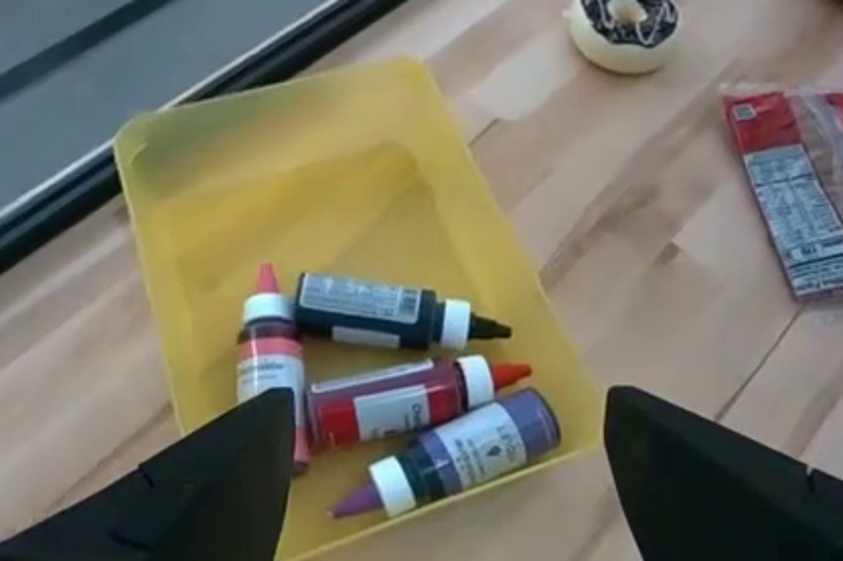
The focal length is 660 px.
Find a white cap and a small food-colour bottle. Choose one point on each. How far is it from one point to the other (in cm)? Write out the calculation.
White cap: at (392, 483), depth ≈ 31.6 cm
Small food-colour bottle: at (396, 399), depth ≈ 33.0 cm
Gap in the image plane ≈ 3.8 cm
Depth gap = 33.0 − 31.6 = 1.4 cm
Straight-line distance = √(gap in the image plane² + depth gap²) = √(3.8² + 1.4²) = 4.0 cm
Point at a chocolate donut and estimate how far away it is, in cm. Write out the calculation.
Location: (621, 15)
Opposite edges: (568, 24), (677, 24)
Span in the image = 677 − 568 = 109 px
Real span ≈ 7.9 cm
Distance = focal length × real span / span in the image = 660 × 7.9 / 109 = 47.8 cm
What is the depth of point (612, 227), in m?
0.428
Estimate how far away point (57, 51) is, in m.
1.593
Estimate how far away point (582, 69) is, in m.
0.492
